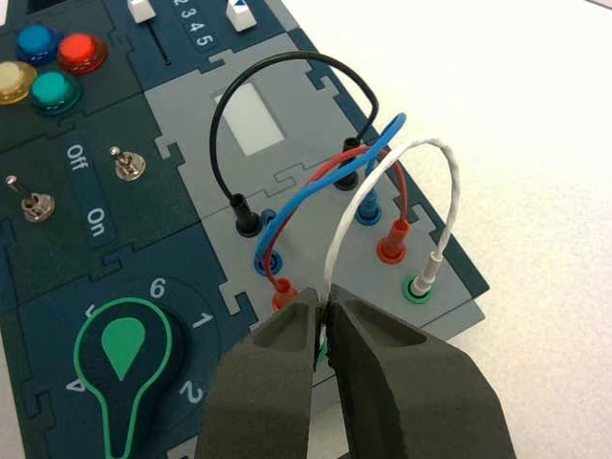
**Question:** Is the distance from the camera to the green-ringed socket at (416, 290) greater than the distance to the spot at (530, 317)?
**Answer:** nope

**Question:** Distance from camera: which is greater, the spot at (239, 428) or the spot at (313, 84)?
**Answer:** spot at (313, 84)

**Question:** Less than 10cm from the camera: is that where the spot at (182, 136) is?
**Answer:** nope

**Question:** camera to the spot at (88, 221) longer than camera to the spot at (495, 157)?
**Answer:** nope

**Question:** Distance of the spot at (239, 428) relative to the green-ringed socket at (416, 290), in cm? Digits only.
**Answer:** 13.2

